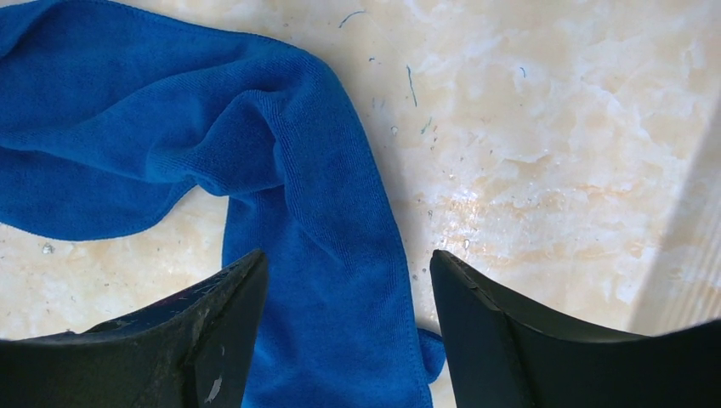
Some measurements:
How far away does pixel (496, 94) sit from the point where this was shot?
Close to 22.0 centimeters.
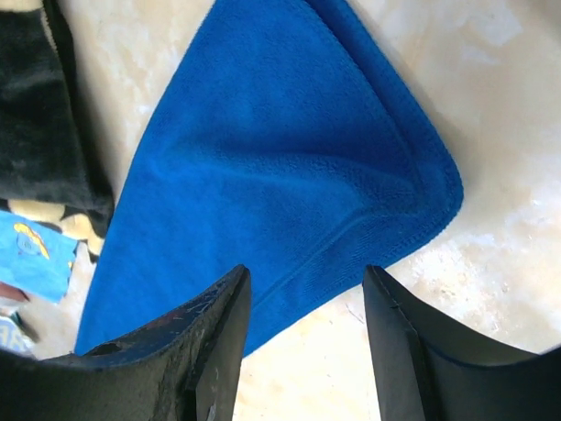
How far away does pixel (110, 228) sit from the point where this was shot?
Close to 35.1 centimeters.
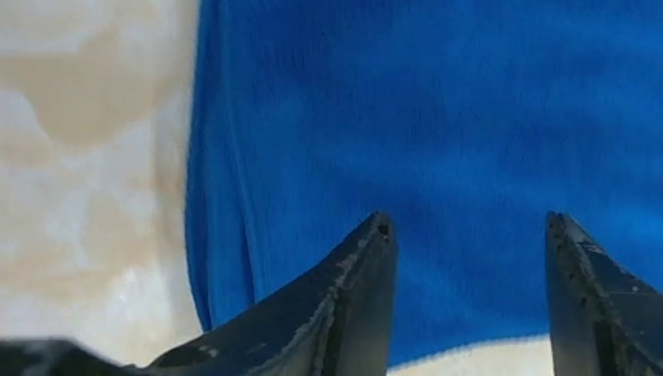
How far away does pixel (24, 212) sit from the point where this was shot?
Close to 19.8 centimeters.
